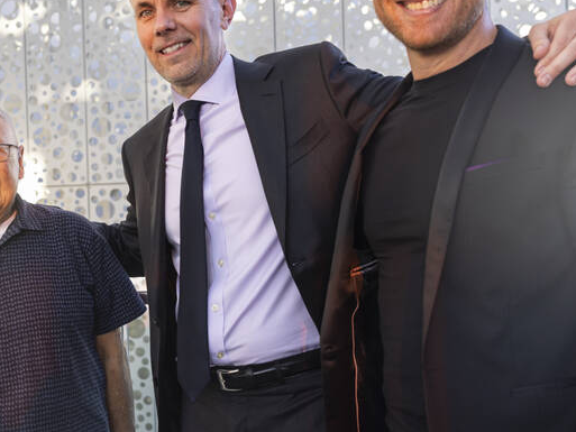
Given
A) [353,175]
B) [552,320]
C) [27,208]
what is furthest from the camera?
[27,208]

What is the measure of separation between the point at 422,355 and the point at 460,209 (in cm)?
24

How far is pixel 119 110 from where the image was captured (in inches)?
252

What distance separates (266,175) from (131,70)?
491 centimetres

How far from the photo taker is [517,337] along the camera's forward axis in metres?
1.30

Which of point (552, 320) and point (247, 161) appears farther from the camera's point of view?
point (247, 161)

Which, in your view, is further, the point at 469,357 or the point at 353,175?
the point at 353,175

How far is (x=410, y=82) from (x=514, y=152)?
31cm

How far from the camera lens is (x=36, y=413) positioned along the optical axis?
1704mm

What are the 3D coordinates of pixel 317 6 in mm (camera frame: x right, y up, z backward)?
(193, 1525, -6252)

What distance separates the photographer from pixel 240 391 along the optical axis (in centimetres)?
169

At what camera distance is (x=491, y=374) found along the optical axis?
1299 millimetres

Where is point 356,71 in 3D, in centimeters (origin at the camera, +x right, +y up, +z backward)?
(14, 31, -187)

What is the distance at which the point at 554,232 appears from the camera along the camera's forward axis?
131 cm

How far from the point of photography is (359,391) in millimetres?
1561

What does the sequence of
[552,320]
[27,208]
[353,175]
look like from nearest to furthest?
[552,320]
[353,175]
[27,208]

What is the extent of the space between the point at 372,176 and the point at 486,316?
0.34m

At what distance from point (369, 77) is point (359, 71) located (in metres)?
0.08

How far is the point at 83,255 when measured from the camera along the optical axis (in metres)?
1.86

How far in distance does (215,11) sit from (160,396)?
0.87 metres

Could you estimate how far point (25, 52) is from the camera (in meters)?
6.43

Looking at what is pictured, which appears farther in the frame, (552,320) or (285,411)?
(285,411)

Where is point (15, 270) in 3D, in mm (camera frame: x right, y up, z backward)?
(-592, -119, -1747)
